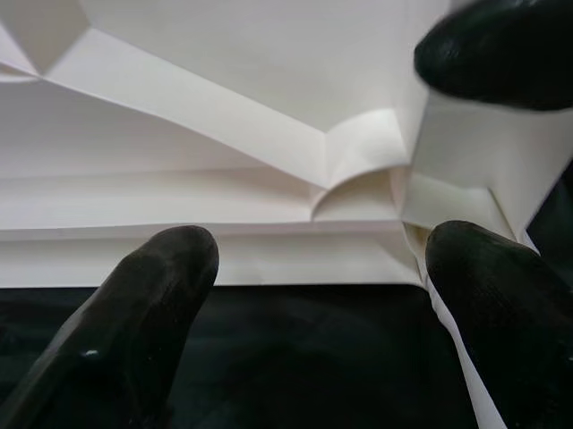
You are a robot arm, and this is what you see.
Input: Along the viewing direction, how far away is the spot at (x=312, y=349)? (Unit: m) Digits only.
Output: 0.195
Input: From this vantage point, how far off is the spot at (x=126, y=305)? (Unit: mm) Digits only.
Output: 62
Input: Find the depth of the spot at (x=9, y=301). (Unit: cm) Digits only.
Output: 23.2
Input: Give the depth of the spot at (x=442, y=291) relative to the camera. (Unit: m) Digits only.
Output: 0.093
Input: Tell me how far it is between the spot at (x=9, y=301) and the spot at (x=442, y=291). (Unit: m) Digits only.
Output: 0.261
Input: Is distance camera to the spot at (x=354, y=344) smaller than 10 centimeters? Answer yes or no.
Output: No.
